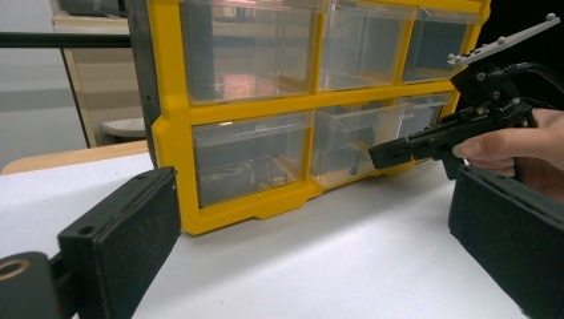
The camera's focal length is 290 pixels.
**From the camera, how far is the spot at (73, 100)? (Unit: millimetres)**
1158

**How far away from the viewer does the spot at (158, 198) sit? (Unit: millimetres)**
79

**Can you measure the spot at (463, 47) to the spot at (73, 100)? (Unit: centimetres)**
133.9

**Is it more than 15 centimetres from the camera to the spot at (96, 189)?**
yes

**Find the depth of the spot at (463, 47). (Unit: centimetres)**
37.2

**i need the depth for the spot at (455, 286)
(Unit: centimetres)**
23.4

